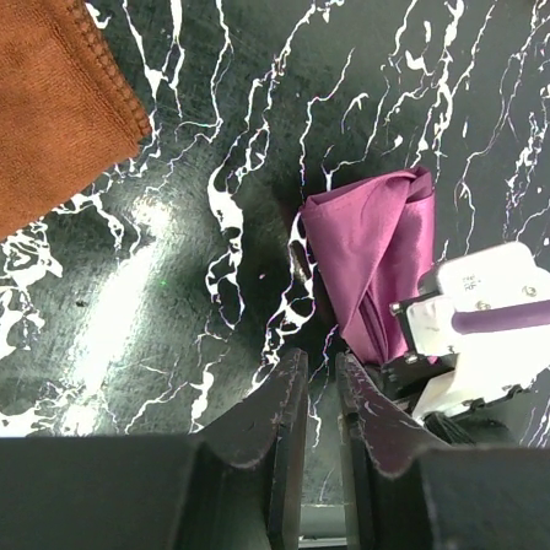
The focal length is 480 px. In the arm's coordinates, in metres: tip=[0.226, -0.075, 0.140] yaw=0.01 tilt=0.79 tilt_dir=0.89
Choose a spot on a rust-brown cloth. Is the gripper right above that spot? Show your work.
Rust-brown cloth: pixel (38, 111)
Going straight down, the gripper lands at: (193, 274)
Gap right in the image ≈ -0.063 m
Gap up in the image ≈ 0.077 m
Image right, in the arm's axes = (cos(yaw), sin(yaw)) = (cos(0.01), sin(0.01)) = (1.000, 0.010)
Image up, in the arm's axes = (-sin(yaw), cos(yaw)) = (-0.010, 1.000)
Move = gap right × image right + gap up × image up = -0.063 × (1.000, 0.010) + 0.077 × (-0.010, 1.000) = (-0.064, 0.076) m
Target = tip + move = (0.226, -0.075) + (-0.064, 0.076) = (0.162, 0.001) m
Distance to move = √((-0.064)² + 0.076²) = 0.099 m
Lined up (within 0.02 m)? 0.099 ≥ 0.02, so no
